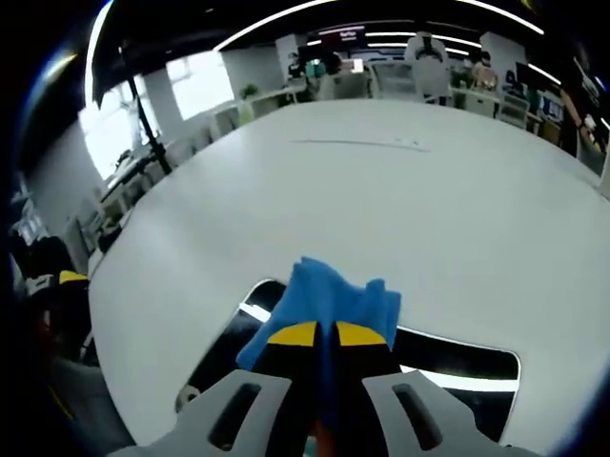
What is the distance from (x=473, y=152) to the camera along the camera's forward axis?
28.5 cm

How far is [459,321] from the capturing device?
0.365 feet

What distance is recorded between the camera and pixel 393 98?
1.349 metres

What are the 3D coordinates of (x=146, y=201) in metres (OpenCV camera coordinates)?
(-0.494, -0.094, 0.420)

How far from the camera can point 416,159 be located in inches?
11.16

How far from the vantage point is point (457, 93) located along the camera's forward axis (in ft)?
5.476

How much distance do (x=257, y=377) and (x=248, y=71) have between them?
6160 mm

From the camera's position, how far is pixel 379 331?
0.328 feet

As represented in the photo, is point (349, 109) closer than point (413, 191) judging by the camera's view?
No

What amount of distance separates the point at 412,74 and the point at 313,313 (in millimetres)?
1790

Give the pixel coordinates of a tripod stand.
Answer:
(143, 119)

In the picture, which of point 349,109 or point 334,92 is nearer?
point 349,109

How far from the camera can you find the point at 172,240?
248 mm

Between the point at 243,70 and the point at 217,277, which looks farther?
the point at 243,70

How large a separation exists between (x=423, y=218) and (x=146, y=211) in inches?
22.28

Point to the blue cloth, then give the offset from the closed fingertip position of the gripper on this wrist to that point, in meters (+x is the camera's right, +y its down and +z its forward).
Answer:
[334,295], offset (-0.001, -0.017, -0.007)

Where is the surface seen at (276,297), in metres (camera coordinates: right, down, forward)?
(-0.032, 0.051, 0.154)

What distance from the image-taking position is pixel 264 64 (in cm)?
411.0

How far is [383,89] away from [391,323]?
1869 millimetres

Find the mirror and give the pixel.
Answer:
(457, 376)
